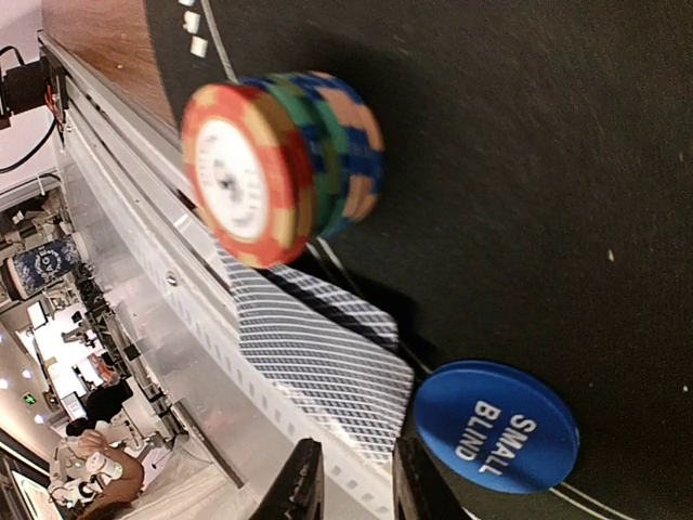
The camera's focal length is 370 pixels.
| range to pixel 419,458 | 7.7 cm. |
| range to pixel 394,223 | 8.3 cm. |
| range to pixel 602,476 | 6.8 cm. |
| range to pixel 641,278 | 5.0 cm. |
